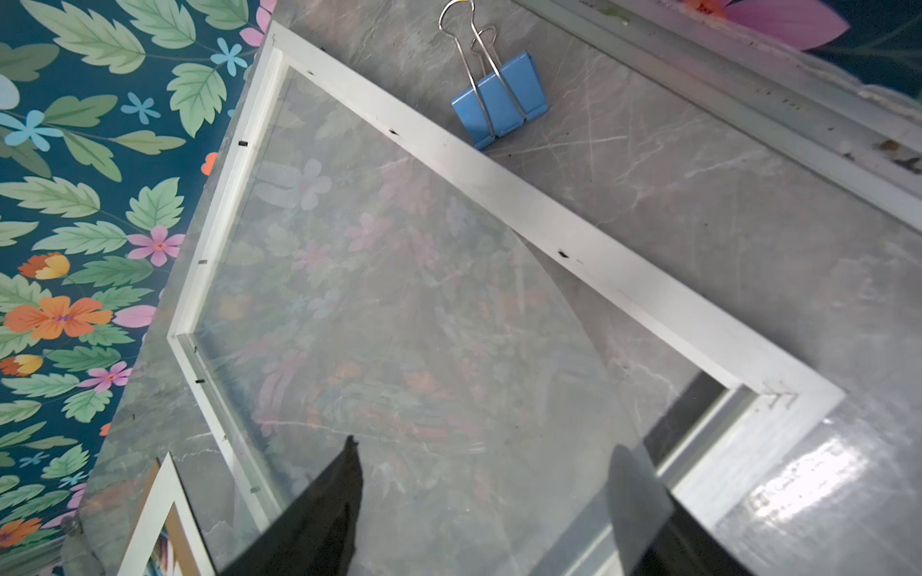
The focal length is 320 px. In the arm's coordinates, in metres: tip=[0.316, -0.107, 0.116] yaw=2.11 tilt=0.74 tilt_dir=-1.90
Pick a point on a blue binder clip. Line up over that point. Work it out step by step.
Blue binder clip: at (501, 100)
Going straight down, the gripper lands at: (570, 387)
Error right in the picture: about -0.031 m
Error up in the picture: about 0.156 m
Picture right, in the arm's axes = (cos(yaw), sin(yaw)) = (cos(2.11), sin(2.11)) = (-0.513, 0.858)
Picture up, in the arm's axes = (-sin(yaw), cos(yaw)) = (-0.858, -0.513)
Move = error right * picture right + error up * picture up = -0.031 * (-0.513, 0.858) + 0.156 * (-0.858, -0.513) = (-0.118, -0.107) m
Target = tip + move = (0.316, -0.107) + (-0.118, -0.107) = (0.198, -0.214) m
Distance to move = sqrt((-0.118)^2 + (-0.107)^2) = 0.159 m
Lined up already (within 0.02 m)? 0.159 >= 0.02, so no
